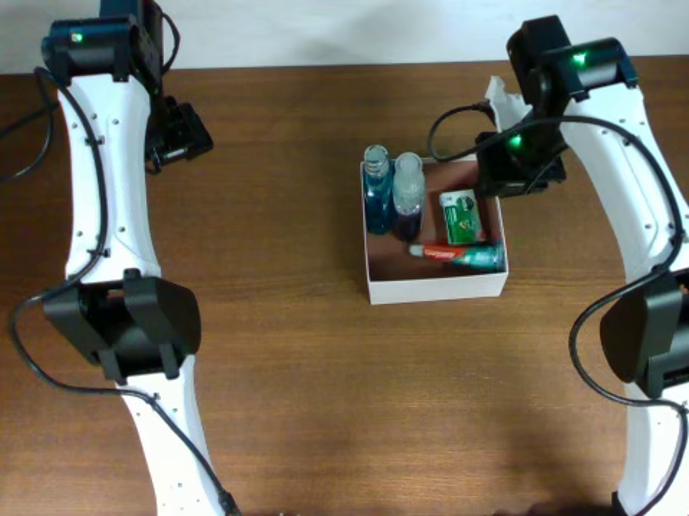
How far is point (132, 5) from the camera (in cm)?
63.9
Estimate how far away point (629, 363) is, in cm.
56.1
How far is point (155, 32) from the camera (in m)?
0.667
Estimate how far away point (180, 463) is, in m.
0.635
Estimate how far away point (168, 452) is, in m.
0.628
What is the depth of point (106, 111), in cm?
55.0
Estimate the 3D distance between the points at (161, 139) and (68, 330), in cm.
25.7
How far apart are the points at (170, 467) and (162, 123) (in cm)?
35.1
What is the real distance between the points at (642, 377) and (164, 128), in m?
0.539
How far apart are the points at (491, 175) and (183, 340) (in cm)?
37.2
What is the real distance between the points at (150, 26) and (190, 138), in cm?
12.9
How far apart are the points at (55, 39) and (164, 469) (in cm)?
40.4
